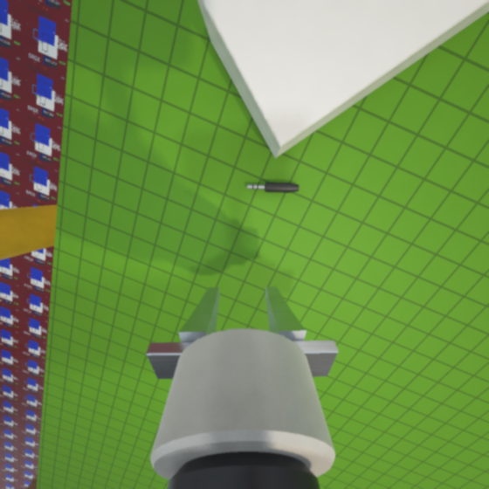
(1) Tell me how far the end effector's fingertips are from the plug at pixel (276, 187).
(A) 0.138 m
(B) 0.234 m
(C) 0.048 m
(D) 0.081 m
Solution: D
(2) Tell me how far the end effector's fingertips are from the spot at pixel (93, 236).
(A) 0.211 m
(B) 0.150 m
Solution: B
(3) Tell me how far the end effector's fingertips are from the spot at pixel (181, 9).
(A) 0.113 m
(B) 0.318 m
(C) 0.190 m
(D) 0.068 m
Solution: C
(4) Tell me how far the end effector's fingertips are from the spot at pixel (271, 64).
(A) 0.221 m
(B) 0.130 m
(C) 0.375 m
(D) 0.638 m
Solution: B
